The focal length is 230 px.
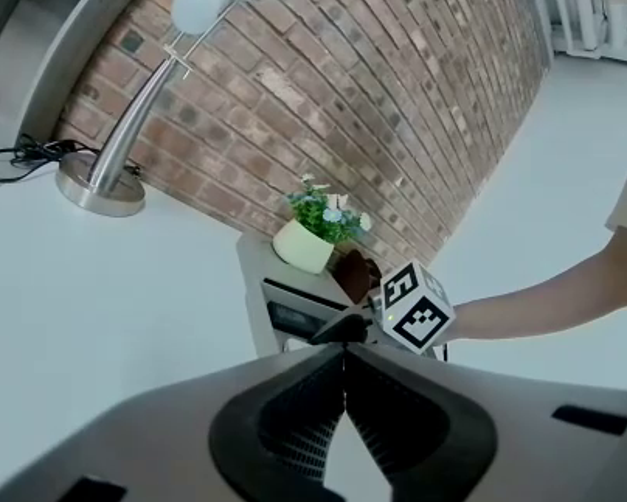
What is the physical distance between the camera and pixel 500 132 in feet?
2.822

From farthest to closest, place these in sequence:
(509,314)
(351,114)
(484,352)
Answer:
(484,352), (351,114), (509,314)

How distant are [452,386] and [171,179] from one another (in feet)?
1.928

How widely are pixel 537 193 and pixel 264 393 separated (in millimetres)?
1308

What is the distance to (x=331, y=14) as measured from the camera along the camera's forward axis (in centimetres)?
40.5

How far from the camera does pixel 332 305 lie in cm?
47.0

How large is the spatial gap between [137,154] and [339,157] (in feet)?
1.617

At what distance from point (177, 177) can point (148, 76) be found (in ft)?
0.733

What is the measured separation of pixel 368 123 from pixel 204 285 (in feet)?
1.900

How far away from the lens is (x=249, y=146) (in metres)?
0.514

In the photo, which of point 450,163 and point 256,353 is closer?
point 256,353

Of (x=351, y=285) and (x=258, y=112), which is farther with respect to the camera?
(x=351, y=285)

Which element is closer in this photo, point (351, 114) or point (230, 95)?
point (230, 95)

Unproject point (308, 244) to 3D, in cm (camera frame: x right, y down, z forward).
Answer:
(-1.1, -1.3, 47.8)

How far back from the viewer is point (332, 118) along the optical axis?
55.3 cm

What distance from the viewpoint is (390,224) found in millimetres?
838

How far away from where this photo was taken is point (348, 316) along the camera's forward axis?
13.75 inches

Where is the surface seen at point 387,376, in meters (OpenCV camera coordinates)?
(0.026, 0.047, 0.079)

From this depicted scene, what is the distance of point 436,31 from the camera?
502mm

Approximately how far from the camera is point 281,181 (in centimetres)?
59.0

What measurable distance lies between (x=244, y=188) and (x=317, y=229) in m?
0.223

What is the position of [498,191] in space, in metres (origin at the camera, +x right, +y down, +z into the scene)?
(0.915, -0.284, 0.936)

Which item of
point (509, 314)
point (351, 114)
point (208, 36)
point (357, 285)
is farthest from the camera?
point (357, 285)
